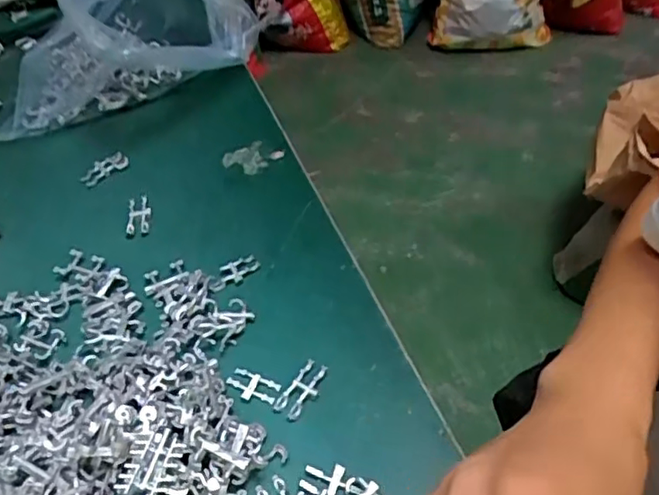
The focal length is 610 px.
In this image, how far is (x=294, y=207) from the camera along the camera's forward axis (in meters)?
0.432

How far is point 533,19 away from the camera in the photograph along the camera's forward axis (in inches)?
72.90

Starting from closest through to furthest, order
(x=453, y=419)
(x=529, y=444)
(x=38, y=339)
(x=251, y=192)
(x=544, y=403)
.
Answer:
(x=529, y=444)
(x=544, y=403)
(x=38, y=339)
(x=251, y=192)
(x=453, y=419)

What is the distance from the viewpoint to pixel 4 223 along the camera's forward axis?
432 millimetres

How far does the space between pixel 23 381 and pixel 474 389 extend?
86.2 cm

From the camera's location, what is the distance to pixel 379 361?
0.351m

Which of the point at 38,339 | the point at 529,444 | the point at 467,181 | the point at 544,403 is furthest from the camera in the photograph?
the point at 467,181

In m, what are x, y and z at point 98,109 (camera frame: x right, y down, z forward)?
(-0.191, -0.113, 0.503)

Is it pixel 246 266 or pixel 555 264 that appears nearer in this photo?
pixel 246 266

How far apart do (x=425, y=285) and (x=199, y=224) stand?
0.836 metres

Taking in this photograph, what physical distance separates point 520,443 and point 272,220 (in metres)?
0.241

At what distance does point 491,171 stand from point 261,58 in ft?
2.529

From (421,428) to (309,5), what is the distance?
5.218 ft

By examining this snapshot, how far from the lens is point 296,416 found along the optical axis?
332 millimetres

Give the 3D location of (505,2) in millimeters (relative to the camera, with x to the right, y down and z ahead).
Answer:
(510, -708, 1764)

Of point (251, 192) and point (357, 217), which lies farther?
point (357, 217)

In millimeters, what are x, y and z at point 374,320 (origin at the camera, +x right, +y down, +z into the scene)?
(27, 44, 369)

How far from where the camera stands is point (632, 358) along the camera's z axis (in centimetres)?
27.9

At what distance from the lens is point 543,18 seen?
1.848 meters

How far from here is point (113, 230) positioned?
42.3cm

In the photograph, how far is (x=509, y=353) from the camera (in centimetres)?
109.9

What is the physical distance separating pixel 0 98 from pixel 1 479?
349 mm

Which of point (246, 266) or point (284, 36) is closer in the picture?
point (246, 266)
